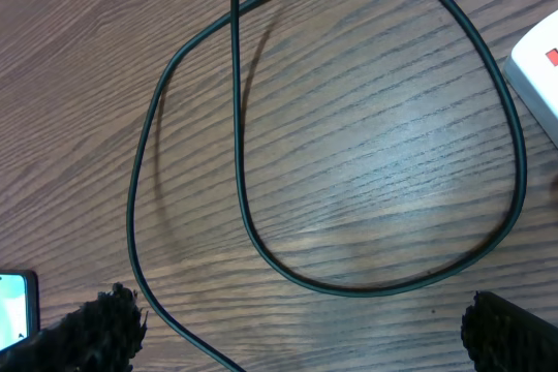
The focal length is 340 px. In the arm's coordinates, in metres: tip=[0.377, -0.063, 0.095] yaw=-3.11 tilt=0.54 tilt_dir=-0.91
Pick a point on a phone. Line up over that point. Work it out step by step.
Phone: at (10, 315)
Going straight down, the gripper lands at: (371, 246)
Gap right in the picture ≈ -0.320 m
Gap up in the picture ≈ -0.084 m
Picture right, in the arm's axes = (cos(yaw), sin(yaw)) = (cos(-3.11), sin(-3.11)) = (-1.000, -0.032)
Picture up, in the arm's axes = (-sin(yaw), cos(yaw)) = (0.032, -1.000)
Move = gap right * picture right + gap up * picture up = -0.320 * (-1.000, -0.032) + (-0.084) * (0.032, -1.000) = (0.317, 0.094) m
Target = tip + move = (0.377, -0.063) + (0.317, 0.094) = (0.694, 0.031) m
Distance to move = sqrt(0.317^2 + 0.094^2) = 0.331 m
Already lined up (within 0.02 m)? 0.331 >= 0.02, so no
